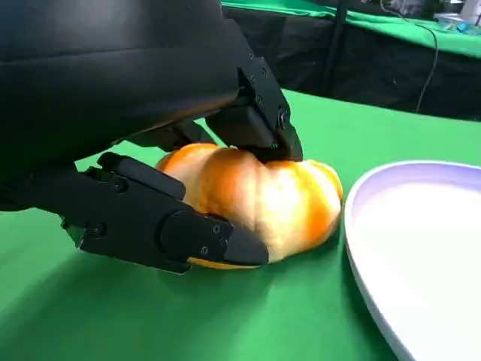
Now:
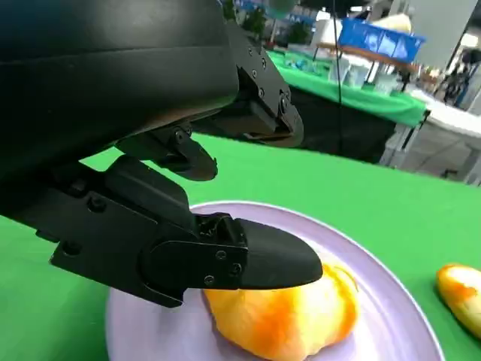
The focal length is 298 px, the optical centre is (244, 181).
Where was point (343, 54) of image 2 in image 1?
out of view
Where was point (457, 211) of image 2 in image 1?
out of view
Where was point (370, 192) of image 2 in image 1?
out of view
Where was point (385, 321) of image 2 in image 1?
out of view
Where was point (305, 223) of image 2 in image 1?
out of view
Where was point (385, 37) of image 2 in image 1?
out of view
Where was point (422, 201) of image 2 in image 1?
out of view
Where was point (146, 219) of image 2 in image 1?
on the gripper
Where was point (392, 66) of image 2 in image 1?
out of view
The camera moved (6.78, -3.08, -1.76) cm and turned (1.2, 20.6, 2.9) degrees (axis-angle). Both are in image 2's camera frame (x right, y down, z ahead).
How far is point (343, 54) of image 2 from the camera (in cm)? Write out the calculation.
Same point in image 1: out of view, so can't triangulate
Depth by eye: about 88.6 cm
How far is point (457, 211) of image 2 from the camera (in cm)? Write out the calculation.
Same point in image 1: out of view, so can't triangulate
Depth by eye: about 43.3 cm
